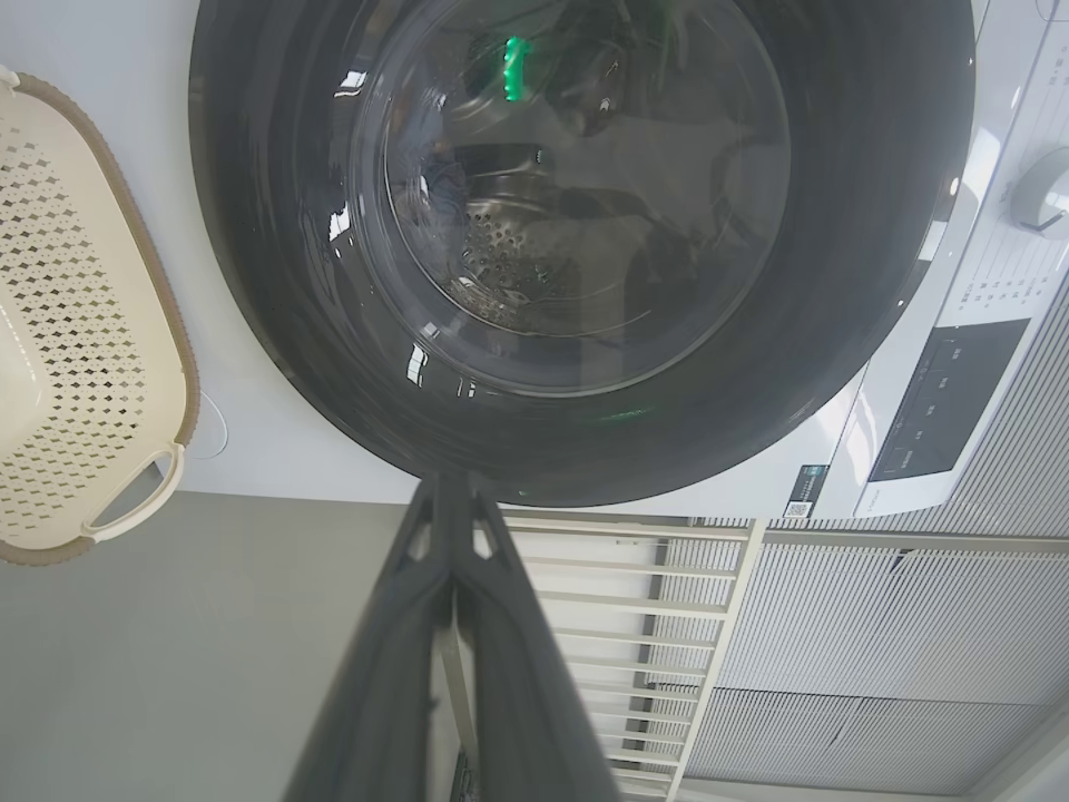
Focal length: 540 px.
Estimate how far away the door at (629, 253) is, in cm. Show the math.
Actual span ≈ 44.5 cm
Endpoints: (216, 253), (917, 253)
Apparent span = 917 - 216 = 701 px
Depth = focal length · actual span / apparent span = 540 · 44.5 / 701 = 34.3 cm
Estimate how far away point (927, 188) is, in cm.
29.2
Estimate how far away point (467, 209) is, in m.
0.414
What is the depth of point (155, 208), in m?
0.412
